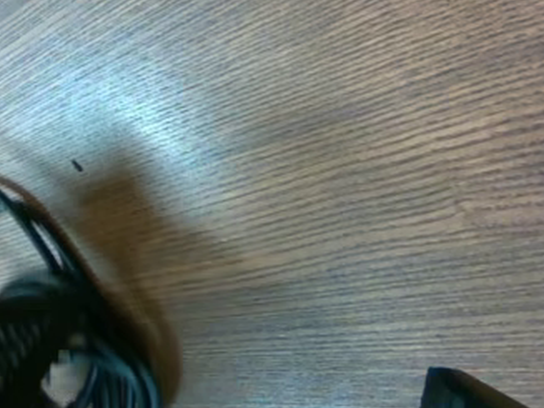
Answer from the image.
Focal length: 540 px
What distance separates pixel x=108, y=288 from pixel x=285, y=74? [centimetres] 13.1 cm
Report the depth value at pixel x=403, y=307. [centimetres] 19.5 cm
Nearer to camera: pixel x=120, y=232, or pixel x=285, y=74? pixel x=285, y=74
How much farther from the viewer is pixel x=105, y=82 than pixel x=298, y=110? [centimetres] 3.2 cm
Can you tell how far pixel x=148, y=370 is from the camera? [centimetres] 24.7 cm
